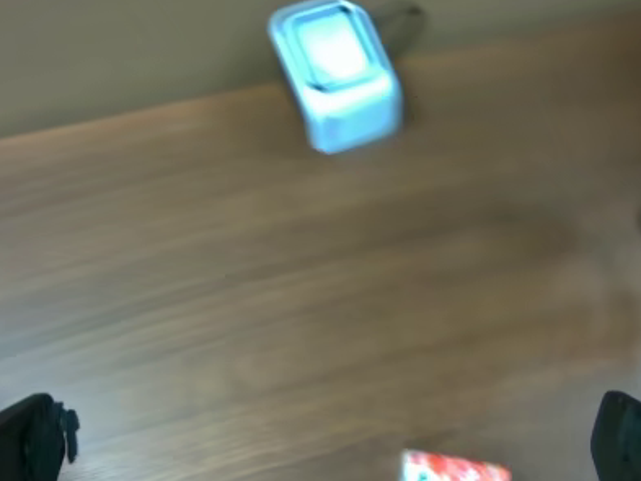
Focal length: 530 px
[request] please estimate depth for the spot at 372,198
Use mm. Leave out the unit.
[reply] 505
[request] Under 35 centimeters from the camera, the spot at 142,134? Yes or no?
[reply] no
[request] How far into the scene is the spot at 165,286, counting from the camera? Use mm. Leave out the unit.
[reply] 468
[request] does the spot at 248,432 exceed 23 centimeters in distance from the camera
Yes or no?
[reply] yes
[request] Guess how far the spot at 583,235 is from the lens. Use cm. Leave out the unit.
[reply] 47.8
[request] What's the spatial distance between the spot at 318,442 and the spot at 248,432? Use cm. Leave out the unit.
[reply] 5.4
